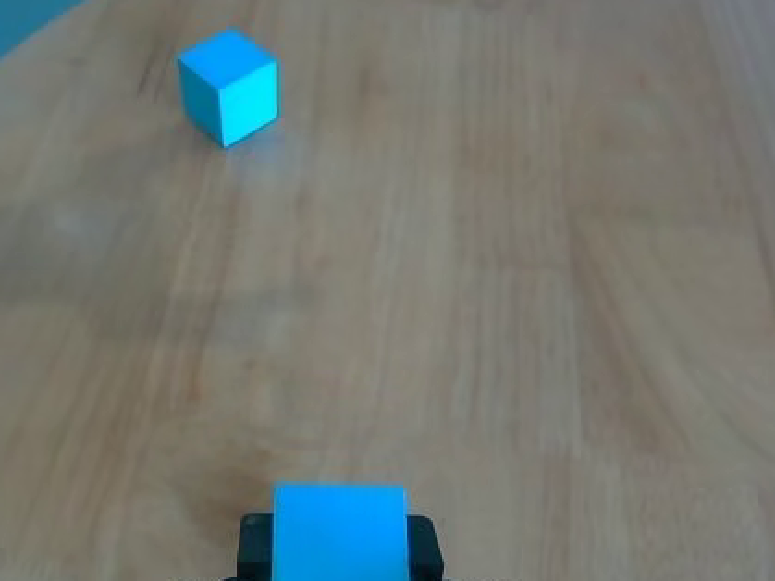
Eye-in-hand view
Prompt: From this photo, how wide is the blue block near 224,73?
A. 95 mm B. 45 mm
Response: B

